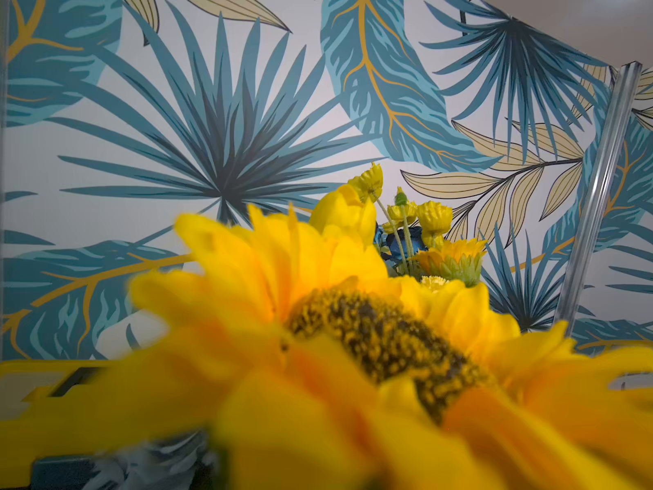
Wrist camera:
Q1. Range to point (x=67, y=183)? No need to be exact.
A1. Approximately 17 in.

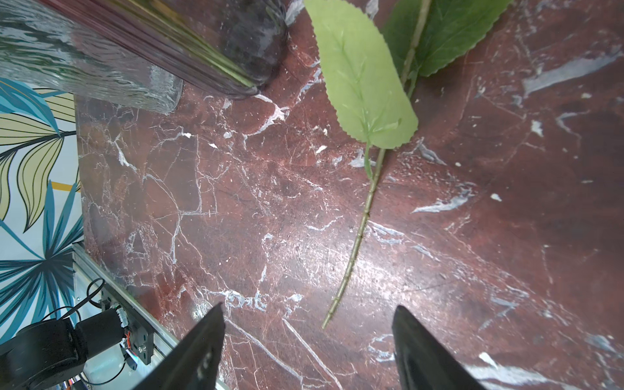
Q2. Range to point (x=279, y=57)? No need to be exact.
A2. Approximately 8 in.

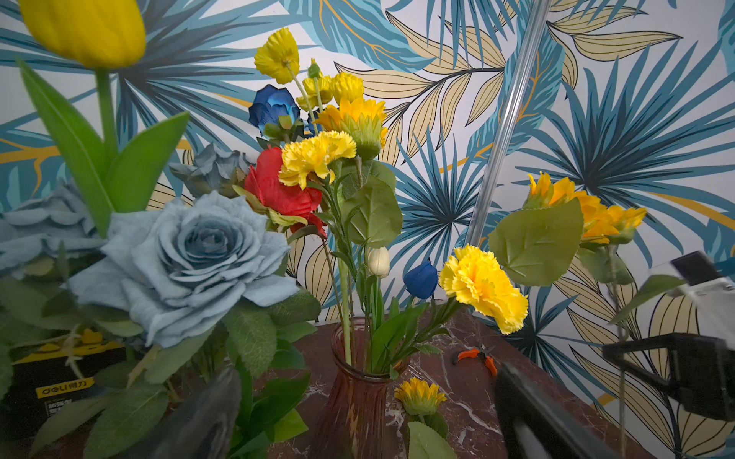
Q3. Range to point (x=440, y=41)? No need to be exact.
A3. Approximately 25 in.

